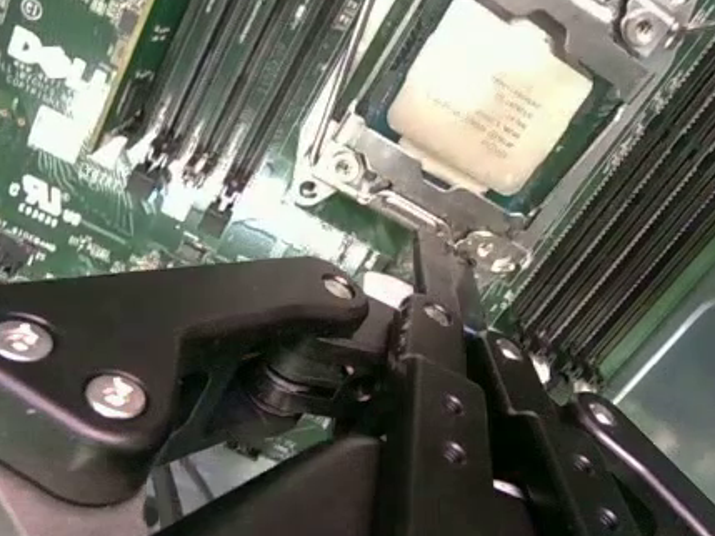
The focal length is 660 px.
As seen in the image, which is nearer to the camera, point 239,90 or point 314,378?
point 314,378

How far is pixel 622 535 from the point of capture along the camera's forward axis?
0.262 ft

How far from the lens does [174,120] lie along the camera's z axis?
181 mm

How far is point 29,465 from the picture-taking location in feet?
0.217

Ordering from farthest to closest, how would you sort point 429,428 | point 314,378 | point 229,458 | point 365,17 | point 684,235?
point 229,458, point 684,235, point 365,17, point 314,378, point 429,428

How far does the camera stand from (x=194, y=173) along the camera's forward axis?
0.180 metres

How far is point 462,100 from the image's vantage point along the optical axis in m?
0.173

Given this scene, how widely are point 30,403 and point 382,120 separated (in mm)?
132

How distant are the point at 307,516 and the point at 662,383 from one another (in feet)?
0.541

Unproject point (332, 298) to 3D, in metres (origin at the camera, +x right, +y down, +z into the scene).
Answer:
(-0.004, 0.005, 0.112)

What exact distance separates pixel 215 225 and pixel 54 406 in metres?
0.116

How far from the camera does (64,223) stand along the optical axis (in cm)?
19.9

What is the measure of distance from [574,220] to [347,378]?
0.358 feet

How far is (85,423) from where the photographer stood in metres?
0.064

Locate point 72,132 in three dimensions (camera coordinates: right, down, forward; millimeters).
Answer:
(-79, -37, 187)

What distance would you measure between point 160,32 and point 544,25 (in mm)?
92

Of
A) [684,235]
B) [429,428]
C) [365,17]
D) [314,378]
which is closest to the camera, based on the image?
[429,428]

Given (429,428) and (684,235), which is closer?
(429,428)

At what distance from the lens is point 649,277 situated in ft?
0.660

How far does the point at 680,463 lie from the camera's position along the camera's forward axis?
0.178m

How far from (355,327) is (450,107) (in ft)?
0.271

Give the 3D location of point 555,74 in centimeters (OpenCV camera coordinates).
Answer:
(5.1, -5.0, 17.1)

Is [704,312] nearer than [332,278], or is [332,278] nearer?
[332,278]
